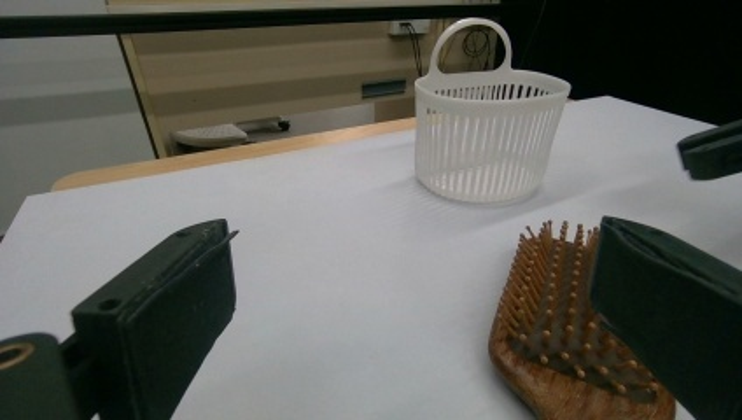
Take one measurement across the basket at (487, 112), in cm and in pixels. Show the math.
Real size ~ 12.1 cm
Edges: (416, 93), (553, 134)
Size in the image = sqrt((553 - 416)**2 + (134 - 93)**2) = 143 px
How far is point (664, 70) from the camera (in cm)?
96.7
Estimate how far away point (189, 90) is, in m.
1.276
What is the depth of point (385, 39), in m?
1.489
